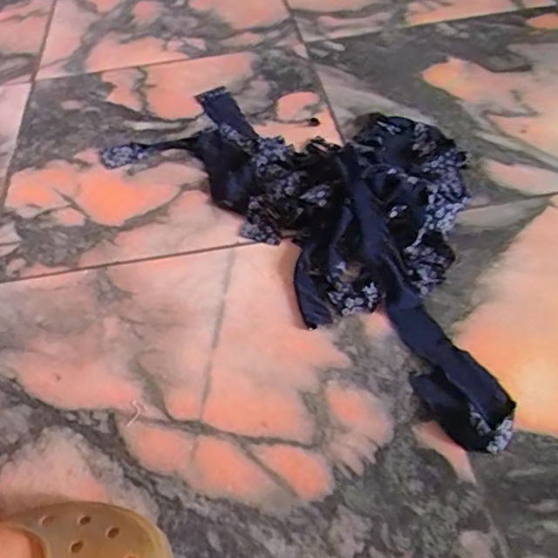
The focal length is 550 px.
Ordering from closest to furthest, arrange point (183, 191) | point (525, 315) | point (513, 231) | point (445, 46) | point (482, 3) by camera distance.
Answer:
point (525, 315)
point (513, 231)
point (183, 191)
point (445, 46)
point (482, 3)

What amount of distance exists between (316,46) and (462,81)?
21.8cm

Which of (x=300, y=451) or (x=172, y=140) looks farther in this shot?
(x=172, y=140)

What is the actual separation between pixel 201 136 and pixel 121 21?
1.275 ft

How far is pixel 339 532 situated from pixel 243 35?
0.717 meters

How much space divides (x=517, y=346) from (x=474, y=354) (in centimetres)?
3.7

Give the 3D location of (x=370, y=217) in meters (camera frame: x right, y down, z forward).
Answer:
(0.088, -0.059, 0.525)

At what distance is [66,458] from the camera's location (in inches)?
16.58

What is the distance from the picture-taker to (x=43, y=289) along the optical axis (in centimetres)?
53.8

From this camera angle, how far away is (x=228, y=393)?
1.469ft

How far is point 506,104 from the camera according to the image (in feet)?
2.266

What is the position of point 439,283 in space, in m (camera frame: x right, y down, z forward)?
(0.147, 0.004, 0.503)

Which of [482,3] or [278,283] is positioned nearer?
[278,283]

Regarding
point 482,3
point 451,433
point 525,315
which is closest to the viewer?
point 451,433

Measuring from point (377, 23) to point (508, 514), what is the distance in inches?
28.53

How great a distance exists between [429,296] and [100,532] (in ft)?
1.055

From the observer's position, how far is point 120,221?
1.945 feet

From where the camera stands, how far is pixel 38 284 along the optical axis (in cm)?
54.3

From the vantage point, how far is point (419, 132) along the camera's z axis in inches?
25.39

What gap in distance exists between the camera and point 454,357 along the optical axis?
1.483 feet

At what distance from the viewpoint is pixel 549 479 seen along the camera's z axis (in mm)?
386

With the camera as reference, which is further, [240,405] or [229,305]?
[229,305]

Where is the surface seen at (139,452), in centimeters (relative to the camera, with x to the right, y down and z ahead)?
(-10.7, 13.2, 41.9)
